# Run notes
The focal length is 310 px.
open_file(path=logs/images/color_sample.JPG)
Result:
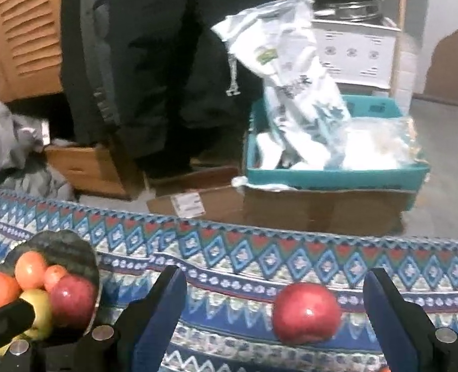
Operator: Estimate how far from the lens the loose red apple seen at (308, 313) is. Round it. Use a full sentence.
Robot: The depth of the loose red apple seen at (308, 313) is 11 inches.
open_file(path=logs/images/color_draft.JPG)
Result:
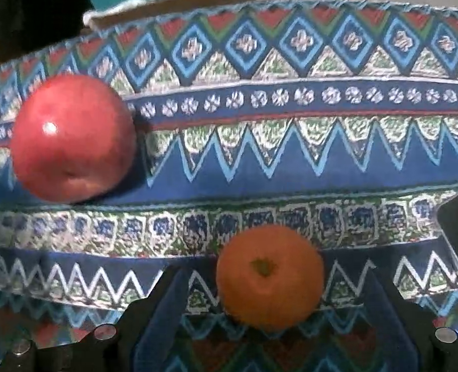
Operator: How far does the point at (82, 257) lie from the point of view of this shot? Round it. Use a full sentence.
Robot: The distance between the camera and the point at (82, 257) comes out to 6 inches.
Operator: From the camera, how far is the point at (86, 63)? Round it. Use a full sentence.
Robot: The point at (86, 63) has a depth from the camera of 8 inches.
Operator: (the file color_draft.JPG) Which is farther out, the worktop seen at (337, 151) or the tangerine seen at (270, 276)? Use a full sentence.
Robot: Of the worktop seen at (337, 151) and the tangerine seen at (270, 276), the one with the larger depth is the worktop.
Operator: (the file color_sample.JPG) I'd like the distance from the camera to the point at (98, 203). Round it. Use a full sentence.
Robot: The point at (98, 203) lies at roughly 41 inches from the camera.
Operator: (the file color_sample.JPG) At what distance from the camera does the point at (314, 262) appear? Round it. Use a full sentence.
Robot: By my estimate, the point at (314, 262) is 14 inches from the camera.
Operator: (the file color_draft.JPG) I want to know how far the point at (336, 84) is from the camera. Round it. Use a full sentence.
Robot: The camera is separated from the point at (336, 84) by 7 inches.
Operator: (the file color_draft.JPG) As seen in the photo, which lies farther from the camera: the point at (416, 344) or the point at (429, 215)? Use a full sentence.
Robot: Between the point at (429, 215) and the point at (416, 344), the one that lies farther from the camera is the point at (429, 215).
